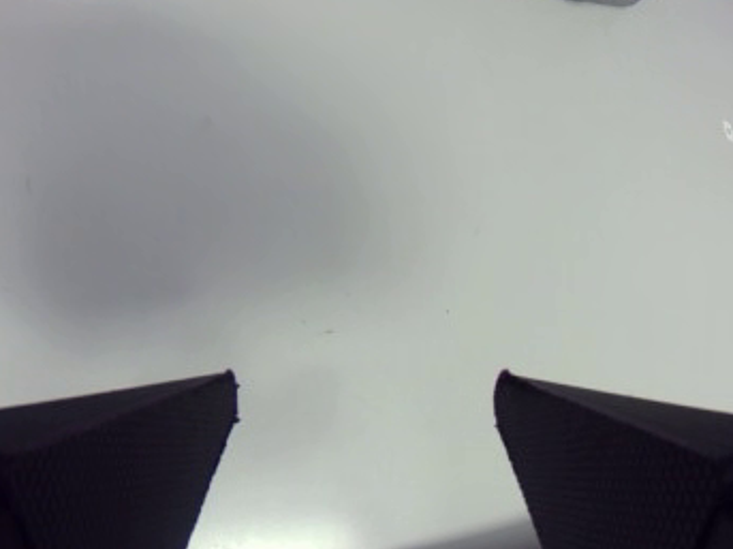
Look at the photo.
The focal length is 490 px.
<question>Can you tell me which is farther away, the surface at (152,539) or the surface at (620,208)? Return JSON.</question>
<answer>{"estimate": "surface at (620,208)"}</answer>
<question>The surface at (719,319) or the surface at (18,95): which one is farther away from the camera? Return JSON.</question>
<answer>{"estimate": "surface at (719,319)"}</answer>
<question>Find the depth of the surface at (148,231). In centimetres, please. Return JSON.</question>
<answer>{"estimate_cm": 17.2}</answer>
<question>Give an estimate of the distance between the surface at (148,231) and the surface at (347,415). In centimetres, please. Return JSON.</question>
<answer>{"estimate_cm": 10.4}</answer>
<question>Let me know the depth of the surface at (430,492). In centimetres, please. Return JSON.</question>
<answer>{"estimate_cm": 18.8}</answer>
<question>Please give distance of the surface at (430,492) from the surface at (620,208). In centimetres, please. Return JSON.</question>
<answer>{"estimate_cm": 18.5}</answer>
